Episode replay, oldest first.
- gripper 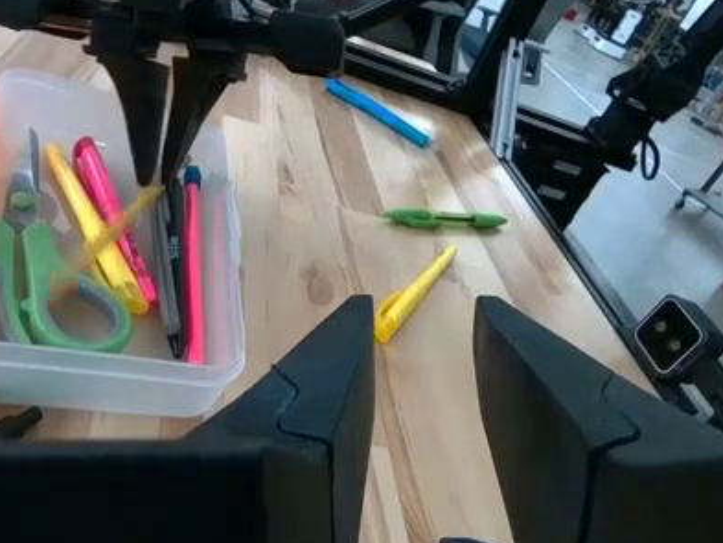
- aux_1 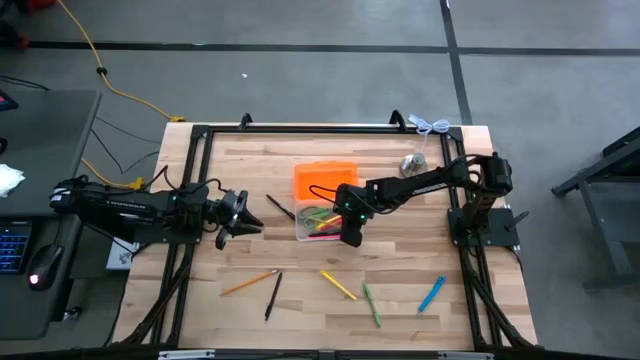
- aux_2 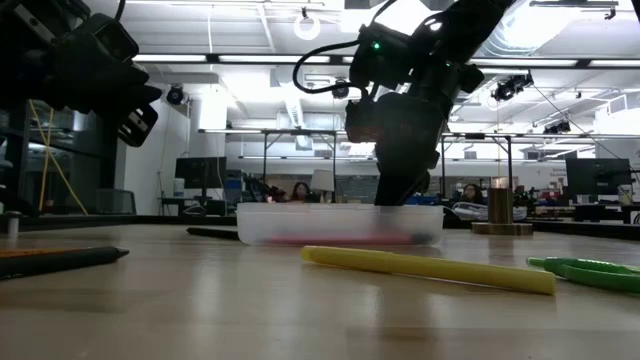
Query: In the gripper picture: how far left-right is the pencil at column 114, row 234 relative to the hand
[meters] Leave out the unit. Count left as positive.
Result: 0.145
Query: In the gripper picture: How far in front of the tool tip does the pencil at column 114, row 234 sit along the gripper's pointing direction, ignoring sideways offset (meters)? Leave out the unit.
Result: 0.188
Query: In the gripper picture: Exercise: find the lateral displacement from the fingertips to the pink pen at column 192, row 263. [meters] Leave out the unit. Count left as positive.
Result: 0.110
